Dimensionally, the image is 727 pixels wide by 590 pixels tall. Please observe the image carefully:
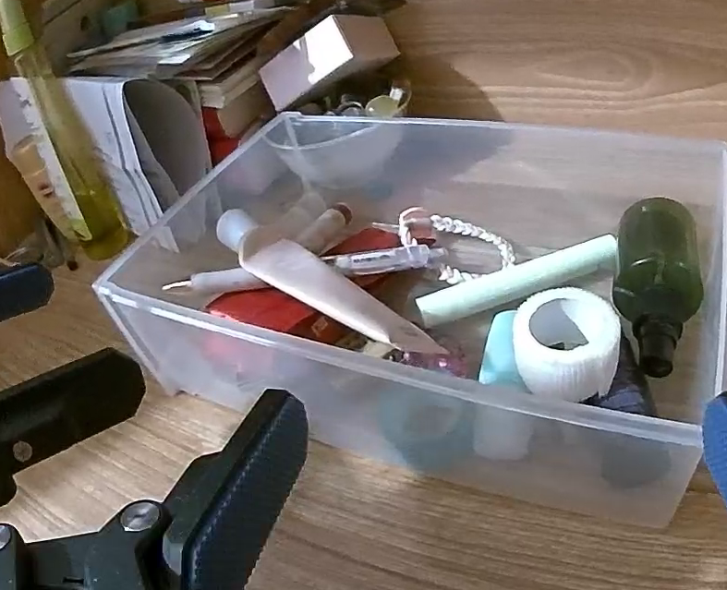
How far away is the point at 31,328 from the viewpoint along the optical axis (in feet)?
1.274

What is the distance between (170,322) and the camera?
230 mm

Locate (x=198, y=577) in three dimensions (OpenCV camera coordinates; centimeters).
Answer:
(-2.6, 4.0, 7.4)

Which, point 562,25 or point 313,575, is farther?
point 562,25

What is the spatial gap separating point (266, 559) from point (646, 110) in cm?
35.2

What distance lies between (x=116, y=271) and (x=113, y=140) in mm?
152

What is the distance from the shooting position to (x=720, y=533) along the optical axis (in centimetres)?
16.6

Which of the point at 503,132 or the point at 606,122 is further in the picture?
the point at 606,122

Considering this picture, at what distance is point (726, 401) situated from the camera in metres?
0.094

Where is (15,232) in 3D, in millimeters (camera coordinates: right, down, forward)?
(-355, -52, 494)

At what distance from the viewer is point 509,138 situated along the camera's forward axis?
27.1 centimetres

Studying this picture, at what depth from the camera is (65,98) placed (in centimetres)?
36.3

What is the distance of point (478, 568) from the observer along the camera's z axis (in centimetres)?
19.0

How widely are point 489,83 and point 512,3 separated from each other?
0.064m

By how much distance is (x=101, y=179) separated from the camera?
16.16 inches

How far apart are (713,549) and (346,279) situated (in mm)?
193

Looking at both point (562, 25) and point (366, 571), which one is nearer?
point (366, 571)

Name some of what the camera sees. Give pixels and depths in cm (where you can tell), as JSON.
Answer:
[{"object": "white tape roll", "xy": [568, 344]}, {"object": "mint stick", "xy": [517, 280], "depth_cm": 27.1}, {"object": "dark green bottle", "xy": [658, 266], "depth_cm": 21.6}, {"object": "clear plastic bin", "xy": [716, 284]}, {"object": "pale tube", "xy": [319, 284], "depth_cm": 25.8}, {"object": "yellow spray bottle", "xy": [60, 137], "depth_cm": 37.0}]
